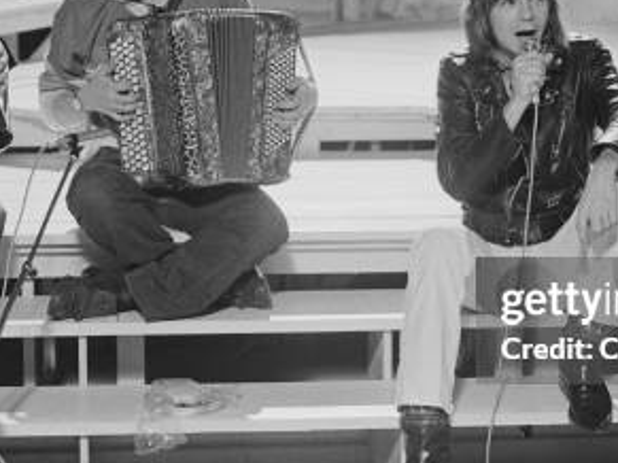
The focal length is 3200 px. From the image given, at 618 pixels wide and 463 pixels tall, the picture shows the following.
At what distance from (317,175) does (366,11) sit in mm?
10301

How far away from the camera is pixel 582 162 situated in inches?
225

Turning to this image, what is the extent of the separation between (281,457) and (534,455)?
498 mm

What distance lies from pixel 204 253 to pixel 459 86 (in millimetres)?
674

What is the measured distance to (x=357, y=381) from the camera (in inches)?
246

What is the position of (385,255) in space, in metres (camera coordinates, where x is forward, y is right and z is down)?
(6.45, 0.15, 0.05)

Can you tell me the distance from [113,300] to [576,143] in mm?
947

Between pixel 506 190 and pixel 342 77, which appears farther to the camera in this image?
pixel 342 77

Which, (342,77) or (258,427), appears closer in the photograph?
(258,427)

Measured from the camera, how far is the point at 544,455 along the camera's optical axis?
20.7 ft

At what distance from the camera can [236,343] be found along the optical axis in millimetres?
7173

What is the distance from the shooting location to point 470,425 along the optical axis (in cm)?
579

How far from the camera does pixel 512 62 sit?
17.9 feet

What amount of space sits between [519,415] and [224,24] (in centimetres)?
89

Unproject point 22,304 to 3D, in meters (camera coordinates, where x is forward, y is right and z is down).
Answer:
(6.25, -0.56, 0.14)

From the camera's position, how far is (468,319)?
575 centimetres

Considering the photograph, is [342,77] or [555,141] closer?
[555,141]

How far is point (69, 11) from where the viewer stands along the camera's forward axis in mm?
6170

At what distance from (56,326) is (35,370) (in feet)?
1.50

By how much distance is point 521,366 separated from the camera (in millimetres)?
6285

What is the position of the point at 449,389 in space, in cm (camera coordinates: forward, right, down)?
(532, 23, 26)
